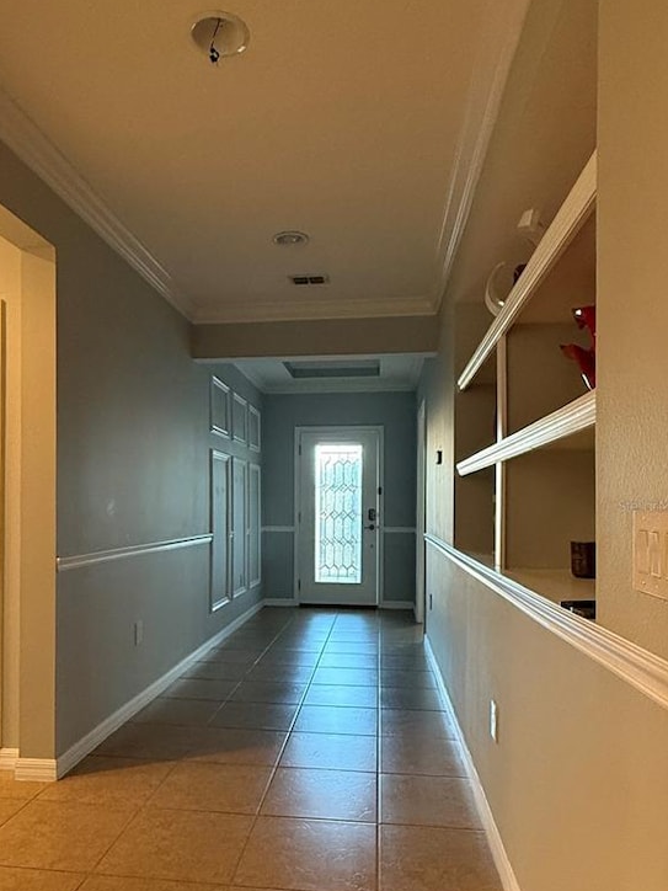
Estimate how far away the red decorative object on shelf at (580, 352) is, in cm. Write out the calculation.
Endpoints: (588, 305), (588, 391)
Physical size ~ 21.2 cm
Apparent size = 391 - 305 = 86 px
Focal length ~ 660 px
Distance = focal length * physical size / apparent size = 660 * 21.2 / 86 = 162.7 cm
